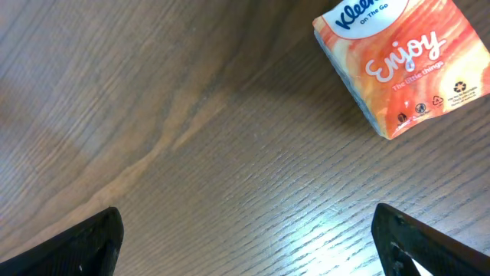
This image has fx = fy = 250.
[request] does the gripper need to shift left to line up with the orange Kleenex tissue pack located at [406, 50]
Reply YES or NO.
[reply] NO
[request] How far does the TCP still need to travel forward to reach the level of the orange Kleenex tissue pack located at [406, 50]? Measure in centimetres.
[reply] Looks like 4.5 cm.
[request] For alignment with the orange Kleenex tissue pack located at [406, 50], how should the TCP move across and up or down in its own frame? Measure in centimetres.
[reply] It's 7.3 cm right and 6.1 cm up in the gripper's frame.
